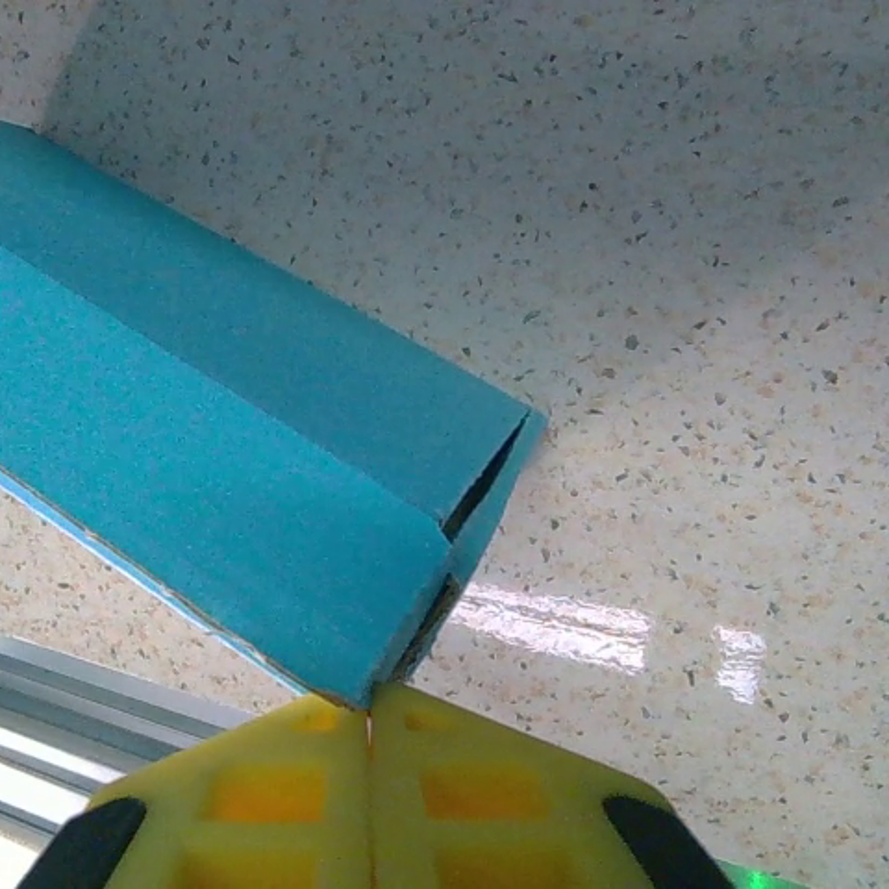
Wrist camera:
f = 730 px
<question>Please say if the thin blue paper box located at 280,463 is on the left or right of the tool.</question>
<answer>Pretty sure it's left.</answer>
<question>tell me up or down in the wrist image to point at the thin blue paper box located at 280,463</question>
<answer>Move up in the image.</answer>
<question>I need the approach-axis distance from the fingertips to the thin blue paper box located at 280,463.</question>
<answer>Looks like 0.9 inches.</answer>
